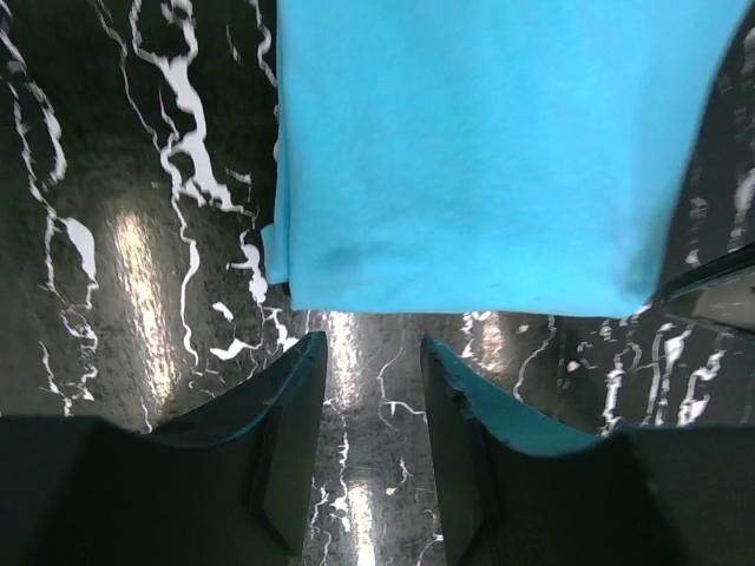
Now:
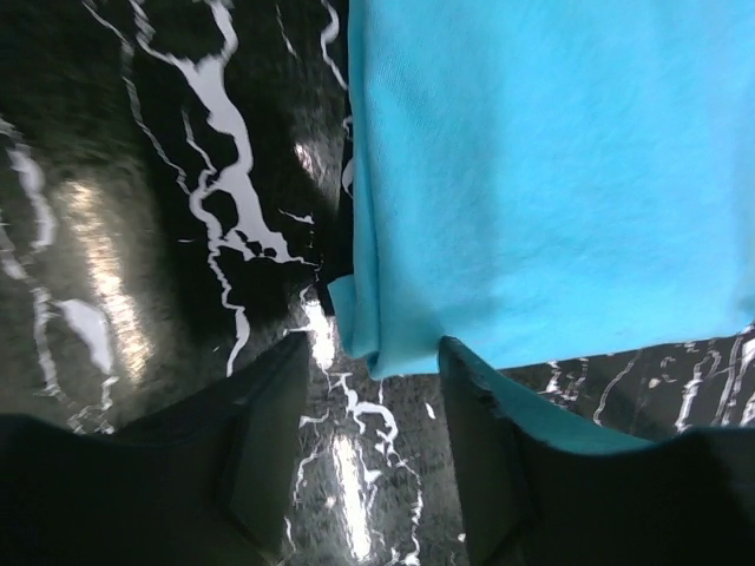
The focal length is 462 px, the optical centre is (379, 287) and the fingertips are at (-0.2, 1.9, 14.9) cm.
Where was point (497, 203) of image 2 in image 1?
[380, 168]
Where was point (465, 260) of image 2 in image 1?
[356, 210]
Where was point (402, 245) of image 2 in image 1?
[304, 194]
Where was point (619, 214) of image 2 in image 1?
[480, 184]
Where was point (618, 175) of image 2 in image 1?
[478, 153]
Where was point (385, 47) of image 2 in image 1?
[290, 53]
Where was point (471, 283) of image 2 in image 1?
[361, 229]
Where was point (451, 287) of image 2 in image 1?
[344, 231]
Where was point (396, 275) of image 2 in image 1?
[300, 216]
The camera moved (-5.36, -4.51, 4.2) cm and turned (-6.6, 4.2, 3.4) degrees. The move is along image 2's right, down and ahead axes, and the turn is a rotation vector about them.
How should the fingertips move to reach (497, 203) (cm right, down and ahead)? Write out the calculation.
In image 1: (380, 168)
Lens distortion: small
With the camera's turn undone = (380, 168) rotated by (6.6, -4.2, -3.4) degrees = (336, 110)
Shift in x = 336 - 497 = -161 px
Pixels from centre = 336 - 379 = -43 px
Depth = (focal length * move right - pixels from centre * move ahead) / shift = (462 * (-5.36) - (-43) * 4.2) / (-161) = (-2476.32 - (-180.6)) / (-161) = -2295.72 / (-161) = 14.3 cm
Right of the camera = (x - centre x) * depth / focal length = (497 - 379) * 14.3 / 462 = 3.7 cm
Down from the camera = (y - centre y) * depth / focal length = (203 - 287) * 14.3 / 462 = -2.6 cm
From the fingertips = (right, down, depth) - fingertips = (3.7, -2.6, 14.3) - (-0.2, 1.9, 14.9) = (3.9, -4.5, -0.6) cm
If I closed now, would that point be between the fingertips? no
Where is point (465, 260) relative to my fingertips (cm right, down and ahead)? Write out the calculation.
In image 1: (356, 210)
Lens distortion: small
With the camera's turn undone = (356, 210) rotated by (6.6, -4.2, -3.4) degrees = (314, 156)
Shift in x = 314 - 465 = -151 px
Pixels from centre = 314 - 379 = -65 px
Depth = (focal length * move right - pixels from centre * move ahead) / shift = (462 * (-5.36) - (-65) * 4.2) / (-151) = (-2476.32 - (-273)) / (-151) = -2203.32 / (-151) = 14.6 cm
Right of the camera = (x - centre x) * depth / focal length = (465 - 379) * 14.6 / 462 = 2.7 cm
Down from the camera = (y - centre y) * depth / focal length = (260 - 287) * 14.6 / 462 = -0.9 cm
From the fingertips = (right, down, depth) - fingertips = (2.7, -0.9, 14.6) - (-0.2, 1.9, 14.9) = (2.9, -2.8, -0.3) cm
If I closed now, would that point be between the fingertips? no
